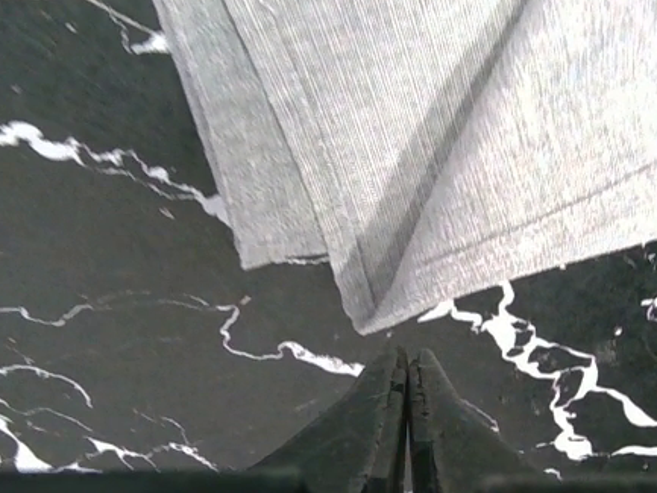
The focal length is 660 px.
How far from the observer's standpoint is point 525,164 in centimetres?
17.4

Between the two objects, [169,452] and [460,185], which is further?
[169,452]

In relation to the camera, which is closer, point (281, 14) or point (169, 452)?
point (281, 14)

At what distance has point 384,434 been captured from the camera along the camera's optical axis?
0.091 metres

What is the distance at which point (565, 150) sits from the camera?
174 millimetres

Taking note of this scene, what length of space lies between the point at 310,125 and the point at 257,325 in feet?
0.235

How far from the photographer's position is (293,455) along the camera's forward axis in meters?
0.084

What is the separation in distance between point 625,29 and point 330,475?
14.8 cm

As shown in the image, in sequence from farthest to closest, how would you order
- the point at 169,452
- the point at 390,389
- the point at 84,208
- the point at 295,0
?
the point at 169,452
the point at 84,208
the point at 295,0
the point at 390,389

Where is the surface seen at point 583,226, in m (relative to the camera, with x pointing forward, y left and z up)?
(0.185, -0.075, 0.006)

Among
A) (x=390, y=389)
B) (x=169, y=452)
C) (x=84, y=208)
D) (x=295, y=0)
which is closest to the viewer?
(x=390, y=389)

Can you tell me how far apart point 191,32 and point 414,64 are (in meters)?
0.056

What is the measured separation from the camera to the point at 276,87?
0.571ft

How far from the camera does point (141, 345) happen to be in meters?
0.218

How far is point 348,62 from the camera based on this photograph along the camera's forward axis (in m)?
0.175

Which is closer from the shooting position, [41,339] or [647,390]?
[41,339]

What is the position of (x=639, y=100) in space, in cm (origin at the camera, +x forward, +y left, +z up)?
(17.5, -8.7, 4.1)

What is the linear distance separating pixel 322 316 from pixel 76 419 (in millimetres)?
91

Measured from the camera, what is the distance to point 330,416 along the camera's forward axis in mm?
99

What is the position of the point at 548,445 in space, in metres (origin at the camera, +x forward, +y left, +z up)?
(0.254, -0.089, -0.081)

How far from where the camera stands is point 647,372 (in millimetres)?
239

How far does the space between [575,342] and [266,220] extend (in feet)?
0.409

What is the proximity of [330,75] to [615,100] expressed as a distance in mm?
78
